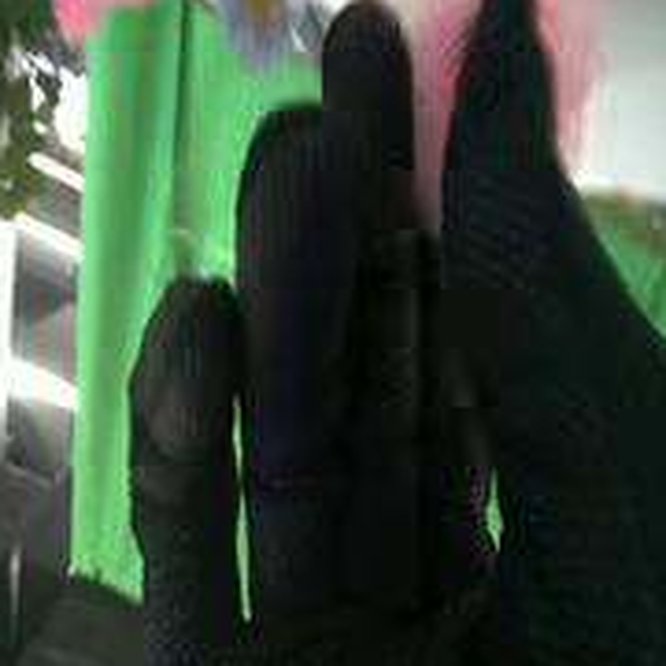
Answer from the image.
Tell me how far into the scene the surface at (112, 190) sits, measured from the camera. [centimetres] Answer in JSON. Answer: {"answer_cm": 122.0}
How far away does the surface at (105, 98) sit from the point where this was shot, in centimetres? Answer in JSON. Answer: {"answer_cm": 118.4}
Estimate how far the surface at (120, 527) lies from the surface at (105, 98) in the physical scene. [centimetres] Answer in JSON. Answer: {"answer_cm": 77.7}
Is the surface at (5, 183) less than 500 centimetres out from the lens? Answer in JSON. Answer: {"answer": true}
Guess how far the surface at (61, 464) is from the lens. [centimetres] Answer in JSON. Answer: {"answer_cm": 344.2}
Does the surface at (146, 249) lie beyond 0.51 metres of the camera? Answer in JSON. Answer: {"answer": true}
